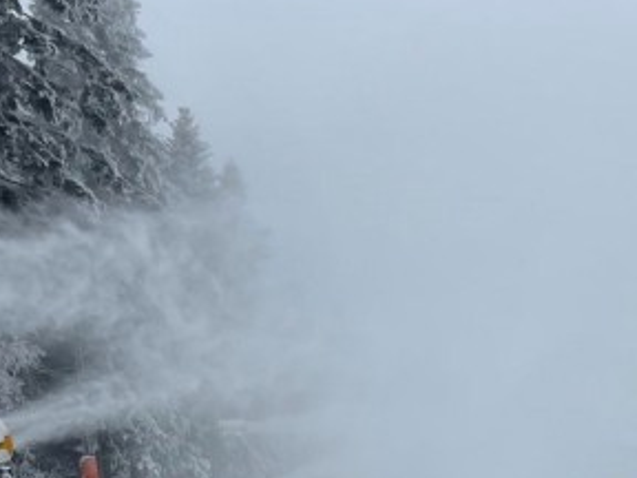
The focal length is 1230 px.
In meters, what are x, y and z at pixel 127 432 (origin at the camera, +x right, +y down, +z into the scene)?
(-5.53, 5.59, 35.34)

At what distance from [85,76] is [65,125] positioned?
125cm

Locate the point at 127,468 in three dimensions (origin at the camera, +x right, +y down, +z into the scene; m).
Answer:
(-5.56, 6.65, 35.53)

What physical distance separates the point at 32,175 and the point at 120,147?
917 cm

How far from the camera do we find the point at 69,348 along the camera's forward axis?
117ft

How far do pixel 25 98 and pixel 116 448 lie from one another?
13339mm

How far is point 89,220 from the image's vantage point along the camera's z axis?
2745 centimetres

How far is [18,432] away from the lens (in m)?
30.6

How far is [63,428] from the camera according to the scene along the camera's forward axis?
34270mm

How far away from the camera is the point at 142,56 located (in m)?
37.4

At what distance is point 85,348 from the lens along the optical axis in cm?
3484

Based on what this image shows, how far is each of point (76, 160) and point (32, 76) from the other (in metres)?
3.94

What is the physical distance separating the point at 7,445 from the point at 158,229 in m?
17.0

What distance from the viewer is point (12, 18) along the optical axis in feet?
82.4

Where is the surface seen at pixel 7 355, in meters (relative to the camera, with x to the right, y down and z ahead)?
(-8.27, 3.09, 32.52)

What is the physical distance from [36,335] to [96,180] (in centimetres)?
597

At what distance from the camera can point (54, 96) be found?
1016 inches

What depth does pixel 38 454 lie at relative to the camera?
36.1 metres
